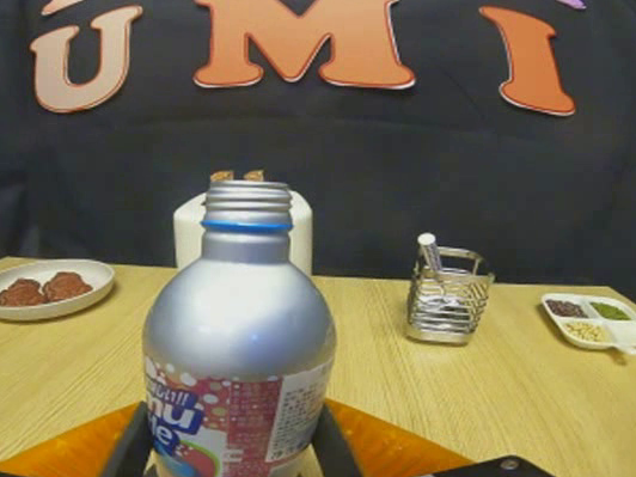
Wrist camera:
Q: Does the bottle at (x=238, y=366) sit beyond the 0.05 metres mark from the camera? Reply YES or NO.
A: YES.
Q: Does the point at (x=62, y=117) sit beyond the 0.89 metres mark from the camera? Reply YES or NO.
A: NO.
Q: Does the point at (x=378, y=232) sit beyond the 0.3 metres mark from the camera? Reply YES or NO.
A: YES.
